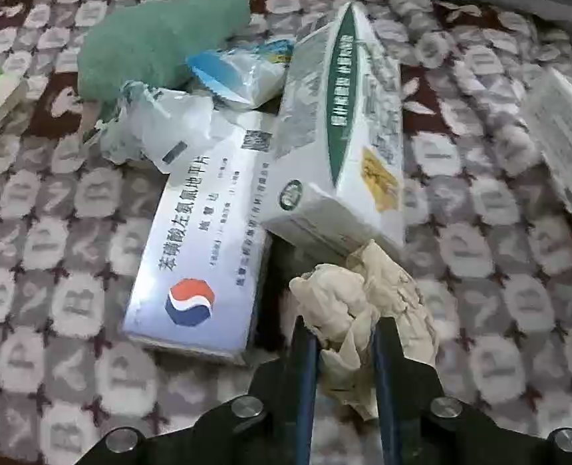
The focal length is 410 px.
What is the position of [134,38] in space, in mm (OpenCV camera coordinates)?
(-78, -95, 178)

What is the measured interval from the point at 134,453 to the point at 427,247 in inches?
5.76

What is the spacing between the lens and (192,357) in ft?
0.486

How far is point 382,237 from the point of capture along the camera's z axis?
0.143 meters

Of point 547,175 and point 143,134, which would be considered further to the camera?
point 547,175

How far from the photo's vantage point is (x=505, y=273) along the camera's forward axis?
165 mm

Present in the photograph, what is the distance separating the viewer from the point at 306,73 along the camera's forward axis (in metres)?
0.169

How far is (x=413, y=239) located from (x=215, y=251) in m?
0.087

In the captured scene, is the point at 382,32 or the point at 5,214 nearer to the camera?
the point at 5,214

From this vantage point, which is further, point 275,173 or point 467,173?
point 467,173

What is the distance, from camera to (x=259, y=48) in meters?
0.196

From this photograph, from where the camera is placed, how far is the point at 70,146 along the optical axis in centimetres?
19.9

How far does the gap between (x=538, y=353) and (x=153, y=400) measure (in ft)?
0.512

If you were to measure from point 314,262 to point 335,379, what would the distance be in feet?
0.215

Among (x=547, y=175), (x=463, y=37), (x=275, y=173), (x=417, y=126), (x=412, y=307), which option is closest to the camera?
(x=412, y=307)

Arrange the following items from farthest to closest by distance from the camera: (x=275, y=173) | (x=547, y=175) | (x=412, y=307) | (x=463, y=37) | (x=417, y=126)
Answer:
(x=463, y=37) > (x=417, y=126) > (x=547, y=175) > (x=275, y=173) > (x=412, y=307)

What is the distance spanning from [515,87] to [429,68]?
59 millimetres

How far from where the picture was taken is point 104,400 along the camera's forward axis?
0.136 m

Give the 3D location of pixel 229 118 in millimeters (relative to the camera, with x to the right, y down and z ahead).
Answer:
(-27, -53, 184)

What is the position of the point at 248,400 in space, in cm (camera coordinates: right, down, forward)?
(-0.9, 3.6, 8.4)

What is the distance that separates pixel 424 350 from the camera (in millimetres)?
120

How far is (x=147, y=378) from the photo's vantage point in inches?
5.64

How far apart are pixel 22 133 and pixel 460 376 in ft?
0.851
